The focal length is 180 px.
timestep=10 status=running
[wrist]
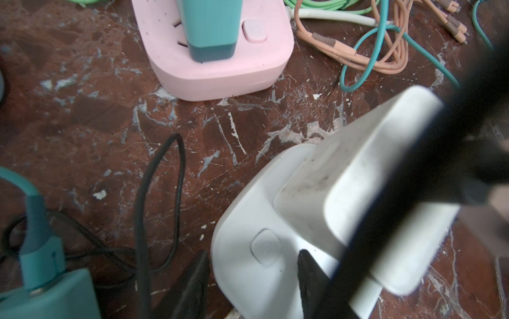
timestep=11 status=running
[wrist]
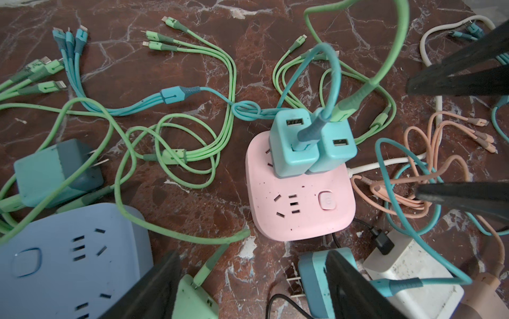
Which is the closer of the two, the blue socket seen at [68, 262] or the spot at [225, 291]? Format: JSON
{"value": "blue socket seen at [68, 262]"}
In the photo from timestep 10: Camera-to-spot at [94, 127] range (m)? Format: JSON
{"value_m": 0.113}
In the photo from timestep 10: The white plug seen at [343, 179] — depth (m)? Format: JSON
{"value_m": 0.048}
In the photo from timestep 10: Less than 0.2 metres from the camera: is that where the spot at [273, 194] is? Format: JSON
{"value": true}
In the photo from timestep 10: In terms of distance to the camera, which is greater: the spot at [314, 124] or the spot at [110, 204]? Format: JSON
{"value": "spot at [314, 124]"}
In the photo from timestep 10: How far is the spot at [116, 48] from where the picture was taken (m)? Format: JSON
{"value_m": 0.125}
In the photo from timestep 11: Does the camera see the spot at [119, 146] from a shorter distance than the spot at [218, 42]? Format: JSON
{"value": true}
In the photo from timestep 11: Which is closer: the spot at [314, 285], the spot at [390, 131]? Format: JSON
{"value": "spot at [314, 285]"}
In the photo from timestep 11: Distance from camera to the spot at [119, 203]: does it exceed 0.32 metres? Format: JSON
{"value": false}
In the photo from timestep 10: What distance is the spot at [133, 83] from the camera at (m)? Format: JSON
{"value_m": 0.123}
